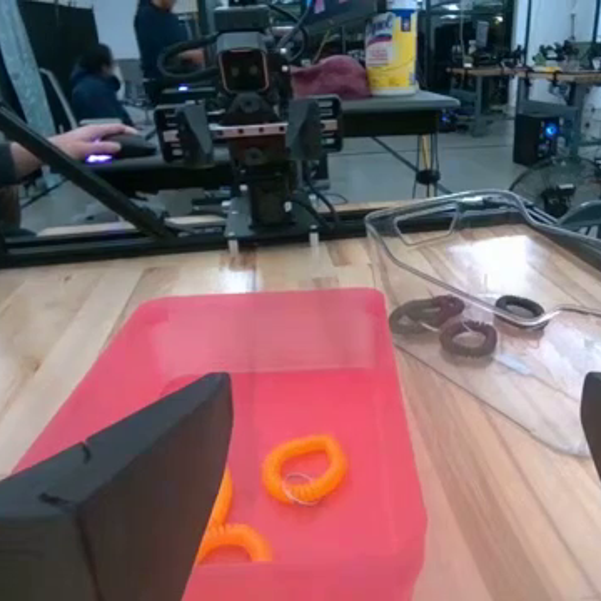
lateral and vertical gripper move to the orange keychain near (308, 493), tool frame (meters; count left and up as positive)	(+0.042, -0.160)
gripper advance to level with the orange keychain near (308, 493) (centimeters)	16.2
